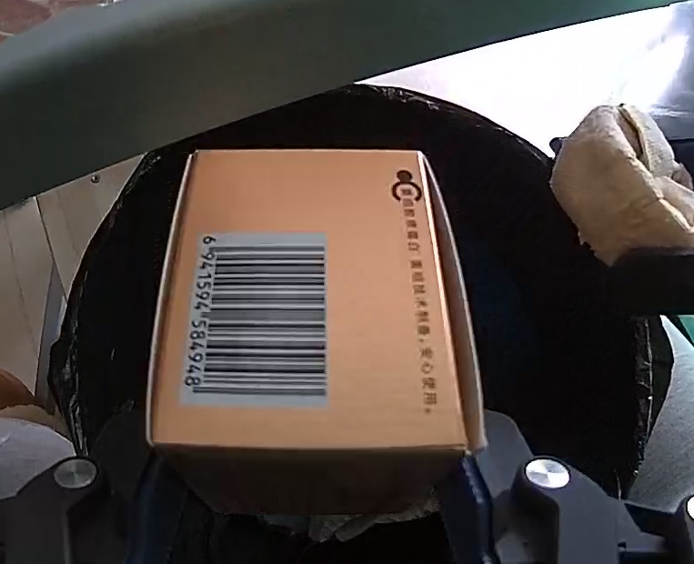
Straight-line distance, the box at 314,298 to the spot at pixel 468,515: 0.042 m.
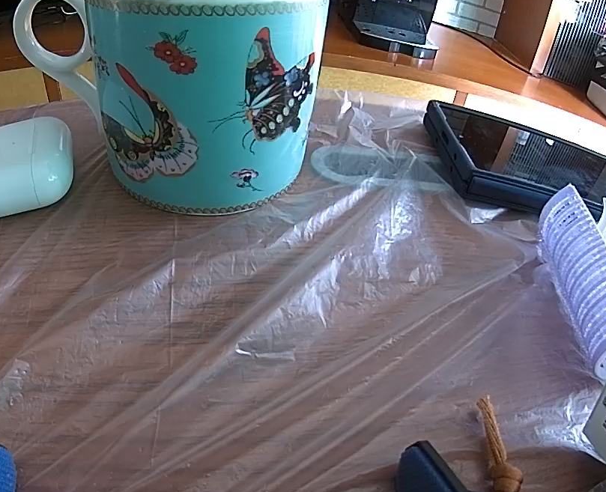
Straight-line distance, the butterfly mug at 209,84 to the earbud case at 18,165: 0.081 m.
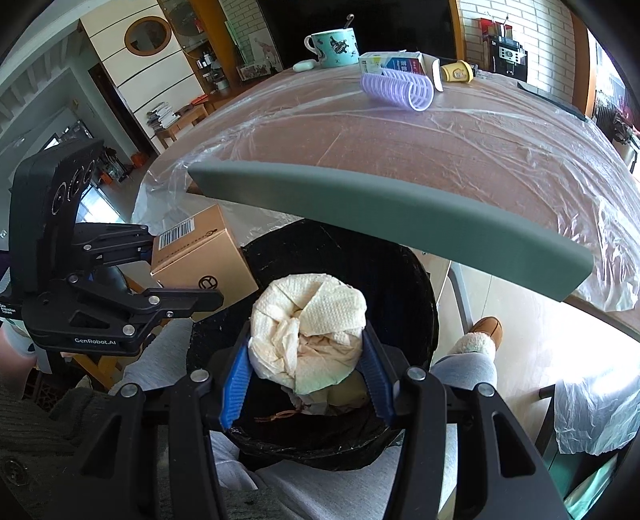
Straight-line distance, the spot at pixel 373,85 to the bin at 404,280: 0.196 m.
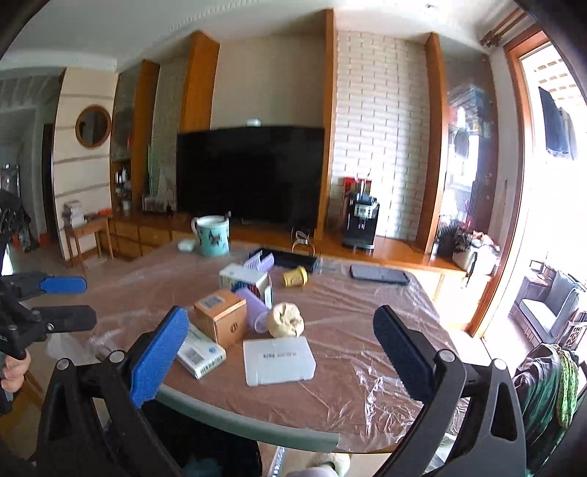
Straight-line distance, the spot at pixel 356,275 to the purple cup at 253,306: 0.271 m.
